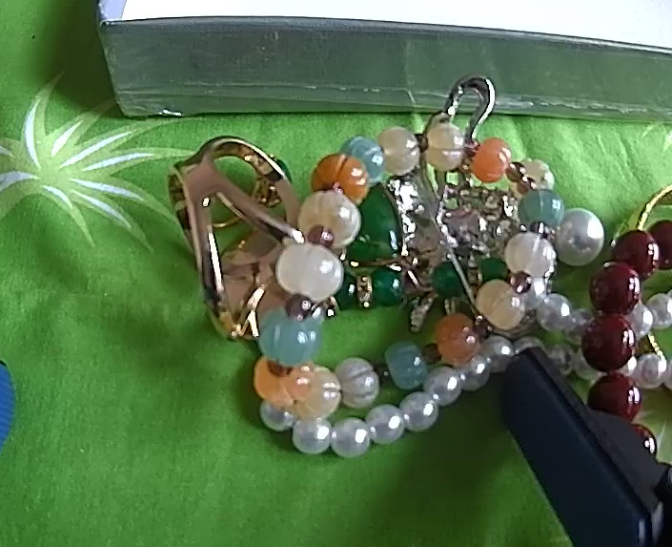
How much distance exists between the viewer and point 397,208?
122 millimetres

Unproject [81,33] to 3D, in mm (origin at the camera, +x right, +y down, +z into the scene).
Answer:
(-79, -74, 160)

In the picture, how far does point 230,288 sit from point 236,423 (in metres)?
0.03

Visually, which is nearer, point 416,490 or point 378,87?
point 416,490

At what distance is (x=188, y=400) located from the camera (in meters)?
0.11

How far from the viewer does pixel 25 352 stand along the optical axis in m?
0.11

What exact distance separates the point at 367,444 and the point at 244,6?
0.448ft

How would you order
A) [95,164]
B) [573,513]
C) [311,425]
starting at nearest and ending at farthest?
1. [573,513]
2. [311,425]
3. [95,164]

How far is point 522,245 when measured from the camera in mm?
114

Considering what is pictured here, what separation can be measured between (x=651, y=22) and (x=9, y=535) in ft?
0.87

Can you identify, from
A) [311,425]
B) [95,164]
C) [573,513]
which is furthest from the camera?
[95,164]

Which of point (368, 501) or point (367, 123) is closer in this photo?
point (368, 501)

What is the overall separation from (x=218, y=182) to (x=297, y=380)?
0.04 metres

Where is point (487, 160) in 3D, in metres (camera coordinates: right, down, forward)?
(0.032, -0.023, 0.120)

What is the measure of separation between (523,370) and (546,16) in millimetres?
141

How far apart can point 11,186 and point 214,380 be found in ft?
0.24

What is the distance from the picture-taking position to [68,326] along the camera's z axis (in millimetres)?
117

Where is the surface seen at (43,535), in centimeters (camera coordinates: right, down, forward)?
(-5.4, 5.3, 9.6)

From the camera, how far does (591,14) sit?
0.19 m

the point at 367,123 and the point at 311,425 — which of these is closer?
the point at 311,425

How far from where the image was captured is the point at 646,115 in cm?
16.5

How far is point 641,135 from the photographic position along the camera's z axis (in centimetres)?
16.6

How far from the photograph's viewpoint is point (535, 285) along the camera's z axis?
11.5cm
